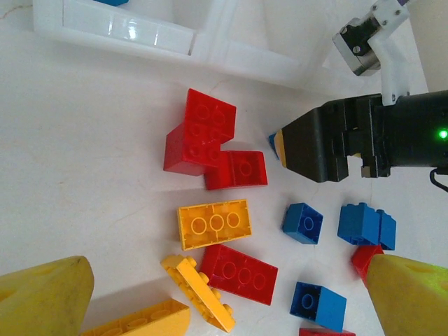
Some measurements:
**Question:** Suppose a gust pushed the small blue lego near x=318, y=304 rightward in the camera's view. Would that bring it nearer to the red lego near x=204, y=110 side to side?
**Answer:** no

**Question:** Discarding the one that sits lower in the picture, which of the yellow lego near x=213, y=223 or the red lego near x=204, y=110 is kept?
**Answer:** the red lego

**Question:** Which is horizontally closer to the image's right edge, the yellow lego near x=213, y=223 or the small blue lego near x=318, y=304?
**Answer:** the small blue lego

